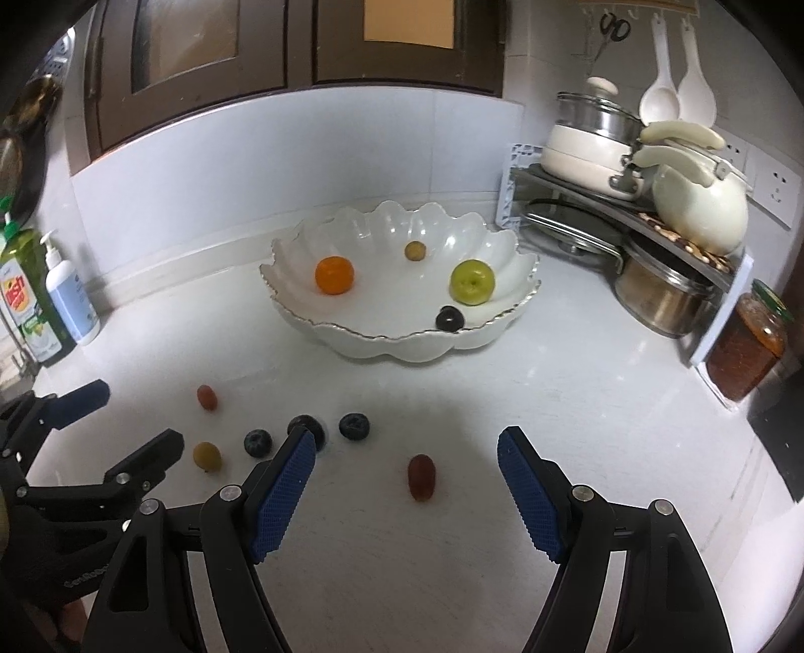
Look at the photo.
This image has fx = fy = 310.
The distance between the camera and the green fruit located at (472, 282) comes out to 304 mm.
The white bowl located at (351, 336) lies at roughly 205 mm from the camera.
Taking depth into account, the green fruit located at (472, 282) and the red grape located at (420, 476) are 198 mm apart.
The width across the green fruit located at (472, 282) works out to 49 mm.
